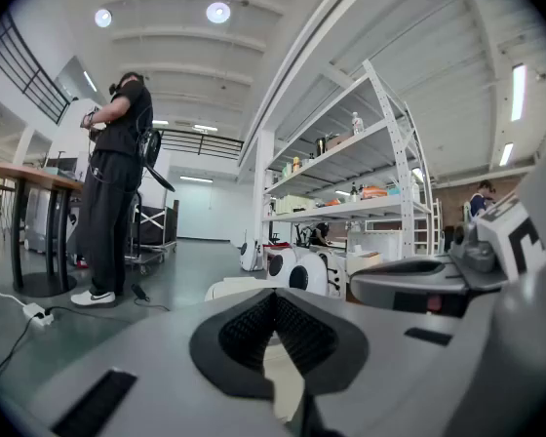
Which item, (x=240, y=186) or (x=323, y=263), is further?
(x=240, y=186)

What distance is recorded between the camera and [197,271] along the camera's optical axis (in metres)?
1.573

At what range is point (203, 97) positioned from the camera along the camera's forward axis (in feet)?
13.203

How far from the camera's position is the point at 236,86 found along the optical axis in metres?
3.775

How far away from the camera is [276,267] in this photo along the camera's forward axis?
1.096 metres

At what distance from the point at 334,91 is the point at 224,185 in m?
4.414

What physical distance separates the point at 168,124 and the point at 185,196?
3617 mm

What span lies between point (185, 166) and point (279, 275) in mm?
4250

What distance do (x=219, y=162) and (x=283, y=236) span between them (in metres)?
3.757

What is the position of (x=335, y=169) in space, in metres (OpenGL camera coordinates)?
(0.569, 0.443, -1.232)

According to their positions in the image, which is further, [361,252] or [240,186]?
[240,186]

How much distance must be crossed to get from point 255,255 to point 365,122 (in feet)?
6.030

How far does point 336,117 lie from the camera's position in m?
1.059

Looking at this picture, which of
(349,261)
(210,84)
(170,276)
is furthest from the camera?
(210,84)

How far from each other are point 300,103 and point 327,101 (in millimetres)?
411

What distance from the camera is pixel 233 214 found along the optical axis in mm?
5172

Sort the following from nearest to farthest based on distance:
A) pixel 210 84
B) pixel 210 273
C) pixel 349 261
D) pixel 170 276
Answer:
pixel 349 261 < pixel 170 276 < pixel 210 273 < pixel 210 84

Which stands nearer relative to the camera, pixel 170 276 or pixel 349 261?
pixel 349 261

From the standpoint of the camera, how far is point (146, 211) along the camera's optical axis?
5.665 ft

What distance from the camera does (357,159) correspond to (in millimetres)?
1008

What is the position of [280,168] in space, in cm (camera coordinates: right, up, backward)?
(11.5, 78.1, -220.6)

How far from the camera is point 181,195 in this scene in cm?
453.5

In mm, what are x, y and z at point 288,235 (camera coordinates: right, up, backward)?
(636, -721, -6141)
